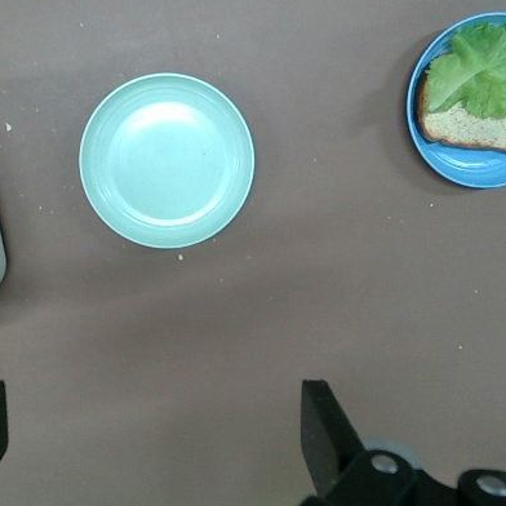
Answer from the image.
If the blue plate at 469,167 marks the destination, how far should the mint green plate at 167,154 travel left/right, up/down and forward/back as the camera sees it? right by 35.7 centimetres, down by 1.4 centimetres, forward by 0.6 centimetres
is a 40 centimetres opening between the fingers wide enough for the mint green plate at 167,154? True or false? true
